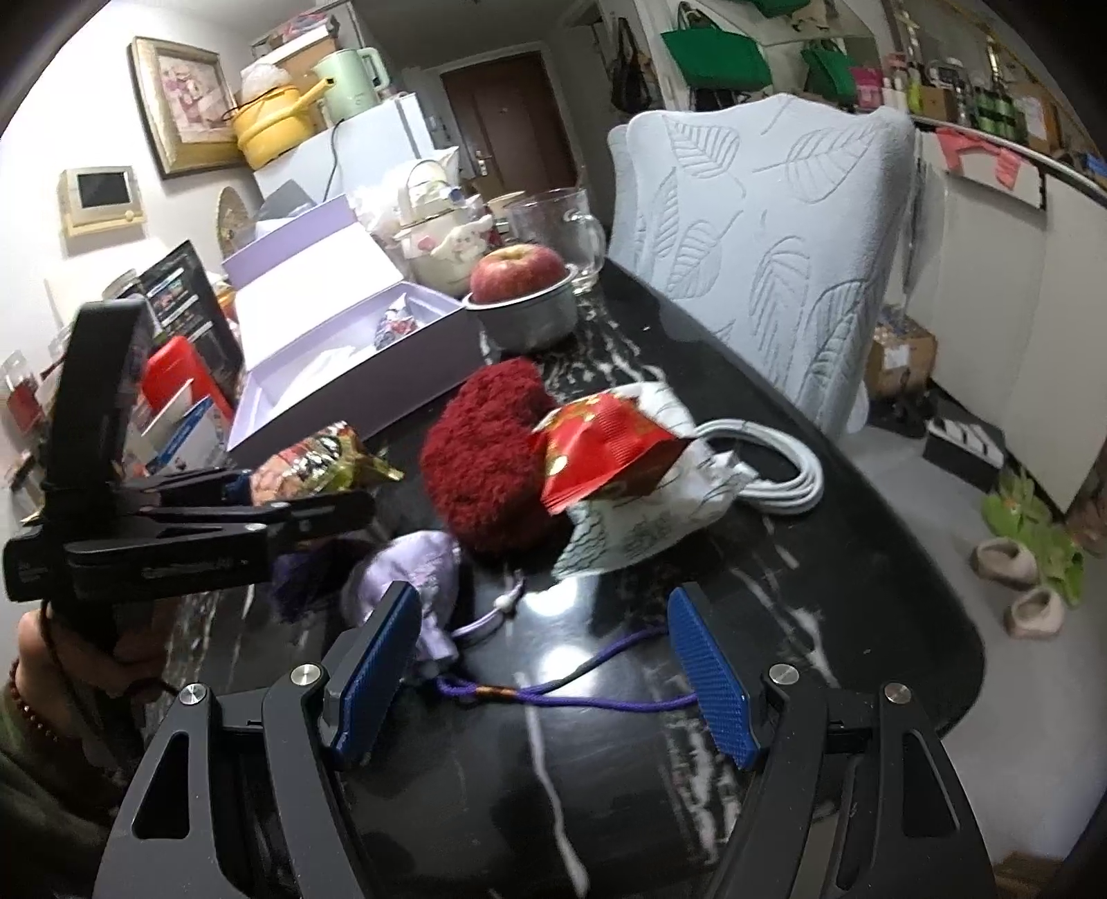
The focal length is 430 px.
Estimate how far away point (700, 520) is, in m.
0.156
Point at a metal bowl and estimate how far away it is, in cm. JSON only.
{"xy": [532, 323], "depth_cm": 30.8}
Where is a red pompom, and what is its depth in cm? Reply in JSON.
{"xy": [482, 457], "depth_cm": 18.6}
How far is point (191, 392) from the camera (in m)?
0.371
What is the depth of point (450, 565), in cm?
17.7
